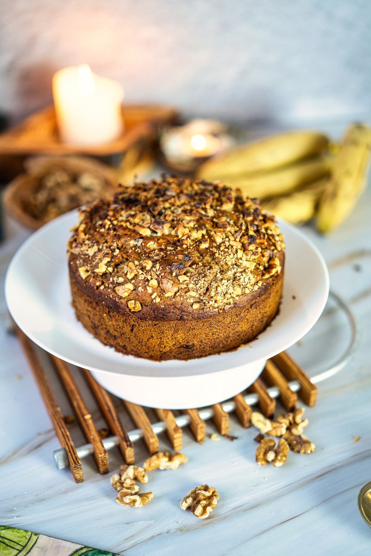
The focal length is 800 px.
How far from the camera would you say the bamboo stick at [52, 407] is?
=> It's 65.6 centimeters away.
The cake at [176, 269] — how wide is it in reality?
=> Around 16.8 centimeters across.
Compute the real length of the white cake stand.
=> Looks like 24.2 centimeters.
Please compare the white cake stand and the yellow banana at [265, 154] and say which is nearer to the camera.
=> The white cake stand is nearer.
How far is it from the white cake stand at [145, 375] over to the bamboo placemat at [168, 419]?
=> The distance is about 6.4 centimeters.
